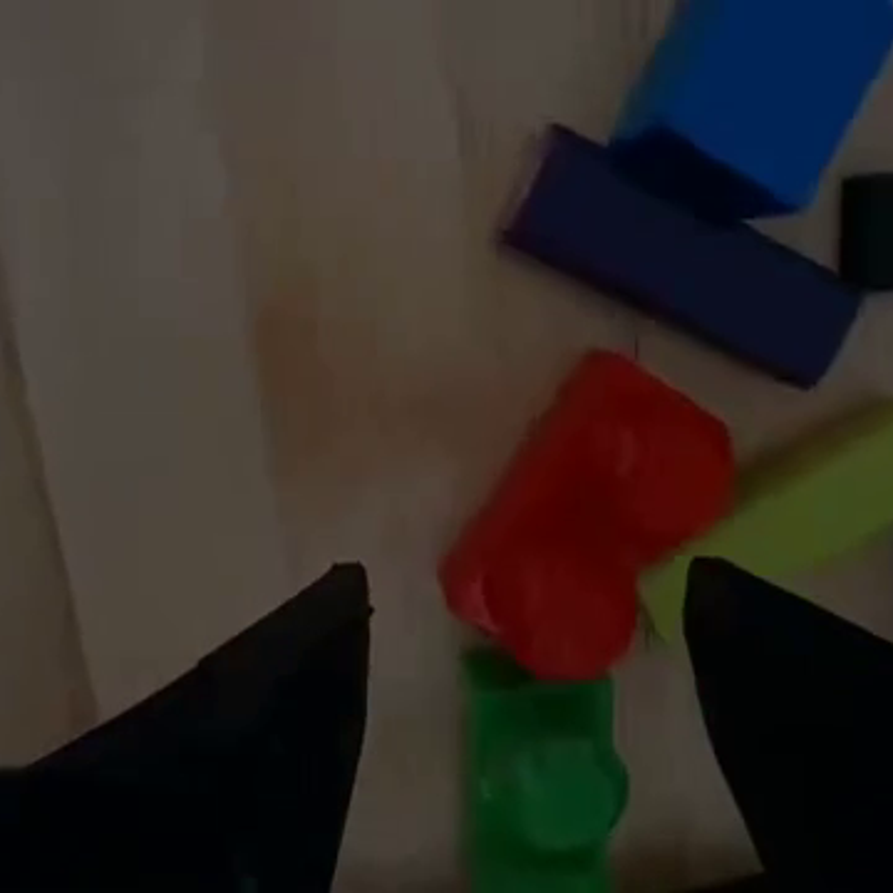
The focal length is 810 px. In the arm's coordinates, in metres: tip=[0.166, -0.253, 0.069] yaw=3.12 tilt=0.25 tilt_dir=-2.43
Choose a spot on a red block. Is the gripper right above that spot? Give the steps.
Red block: at (613, 492)
Where the gripper would land: (449, 480)
Gap right in the image ≈ 0.026 m
Gap up in the image ≈ 0.004 m
Image right, in the arm's axes = (cos(yaw), sin(yaw)) = (cos(3.12), sin(3.12)) = (-1.000, 0.022)
Image up, in the arm's axes = (-sin(yaw), cos(yaw)) = (-0.022, -1.000)
Move = gap right * image right + gap up * image up = 0.026 * (-1.000, 0.022) + 0.004 * (-0.022, -1.000) = (-0.026, -0.003) m
Goal = tip + move = (0.166, -0.253) + (-0.026, -0.003) = (0.140, -0.256) m
Distance to move = sqrt((-0.026)^2 + (-0.003)^2) = 0.026 m
Lined up (within 0.02 m)? 0.026 >= 0.02, so no
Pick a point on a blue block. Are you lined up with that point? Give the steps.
Blue block: at (762, 70)
Where the gripper would land: (449, 480)
Gap right in the image ≈ 0.049 m
Gap up in the image ≈ 0.078 m
Image right, in the arm's axes = (cos(yaw), sin(yaw)) = (cos(3.12), sin(3.12)) = (-1.000, 0.022)
Image up, in the arm's axes = (-sin(yaw), cos(yaw)) = (-0.022, -1.000)
Move = gap right * image right + gap up * image up = 0.049 * (-1.000, 0.022) + 0.078 * (-0.022, -1.000) = (-0.051, -0.077) m
Goal = tip + move = (0.166, -0.253) + (-0.051, -0.077) = (0.115, -0.330) m
Distance to move = sqrt((-0.051)^2 + (-0.077)^2) = 0.092 m
Lined up (within 0.02 m)? 0.092 >= 0.02, so no
